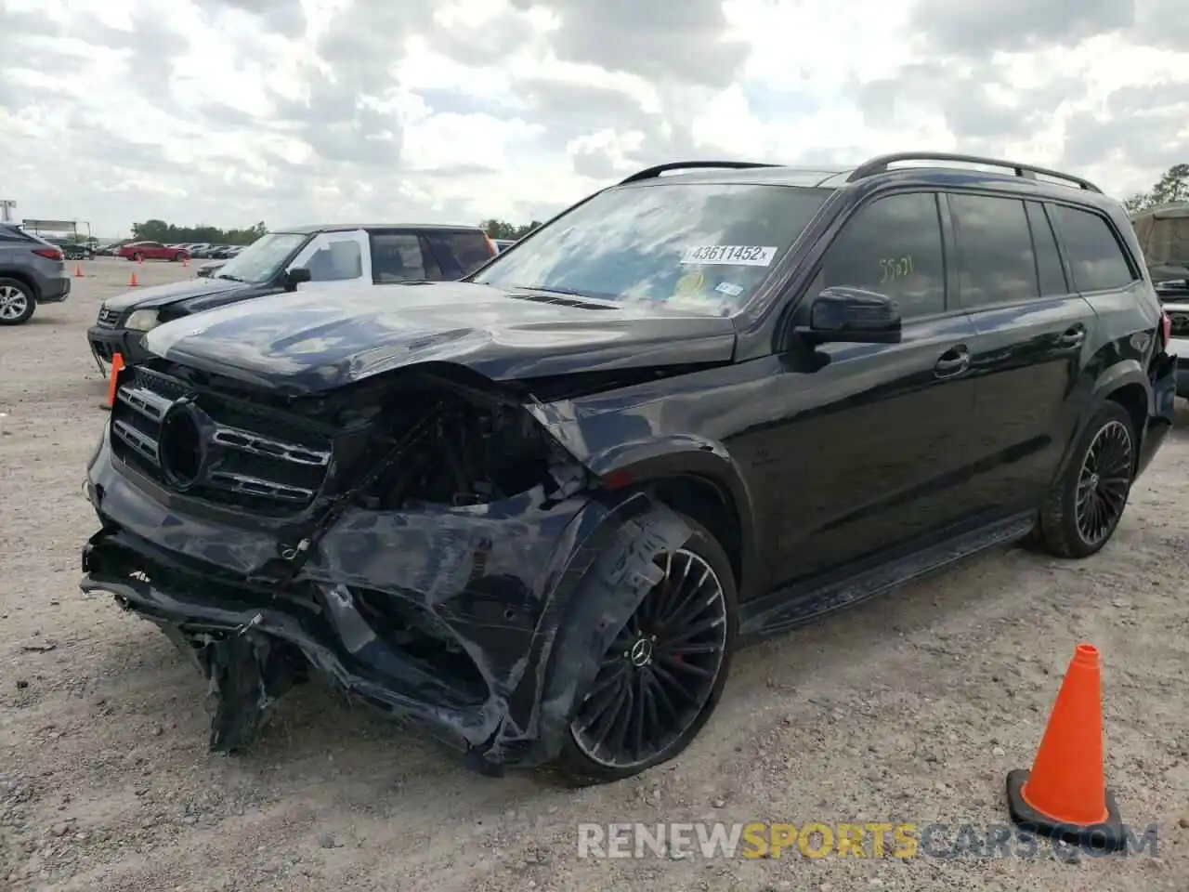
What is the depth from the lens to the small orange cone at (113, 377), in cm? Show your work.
Opposite edges: (118, 351), (109, 409)
Physical size parallel to the image plane ≈ 21.9 cm
Size in the image = √((118 − 109)² + (409 − 351)²) = 59 px
Focal length ≈ 1030 px
Depth = focal length × physical size ÷ size in the image = 1030 × 21.9 ÷ 59 = 382.3 cm
